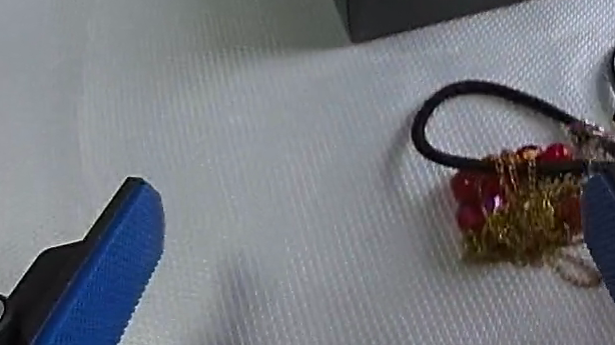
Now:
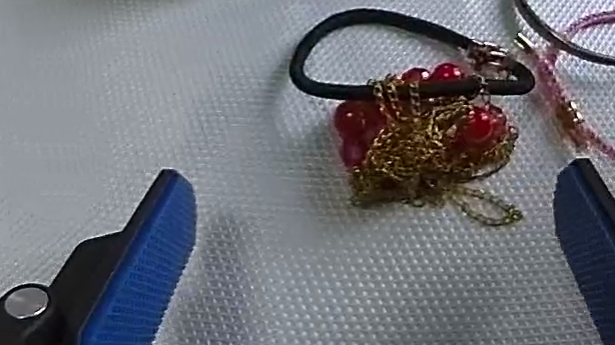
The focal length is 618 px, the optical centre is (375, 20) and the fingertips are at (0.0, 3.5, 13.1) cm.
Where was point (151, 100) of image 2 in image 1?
[276, 156]
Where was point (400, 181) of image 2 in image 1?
[511, 246]
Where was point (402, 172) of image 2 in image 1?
[516, 239]
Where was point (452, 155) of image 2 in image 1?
[558, 226]
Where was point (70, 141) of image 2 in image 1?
[194, 189]
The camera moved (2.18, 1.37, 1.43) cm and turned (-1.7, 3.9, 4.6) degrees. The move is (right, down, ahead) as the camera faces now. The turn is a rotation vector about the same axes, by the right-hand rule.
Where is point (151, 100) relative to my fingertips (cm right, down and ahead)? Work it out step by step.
Same point in image 1: (276, 156)
Lens distortion: too large to triangulate
Depth ≈ 15.0 cm
Right of the camera ≈ -5.7 cm
Down from the camera ≈ 2.1 cm
Offset = (right, down, depth) − fingertips = (-5.7, 2.1, 15.0) − (0.0, 3.5, 13.1) = (-5.7, -1.4, 1.9) cm
Between the fingers? no
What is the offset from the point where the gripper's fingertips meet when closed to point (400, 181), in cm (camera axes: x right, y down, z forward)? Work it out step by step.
Same point in image 1: (511, 246)
Lens distortion: too large to triangulate
Depth ≈ 13.1 cm
Right of the camera = (x − centre x) × depth ÷ focal length = (400 − 375) × 13.1 ÷ 618 = 0.5 cm
Down from the camera = (y − centre y) × depth ÷ focal length = (181 − 20) × 13.1 ÷ 618 = 3.4 cm
Offset = (right, down, depth) − fingertips = (0.5, 3.4, 13.1) − (0.0, 3.5, 13.1) = (0.5, -0.1, 0.0) cm
Between the fingers? yes
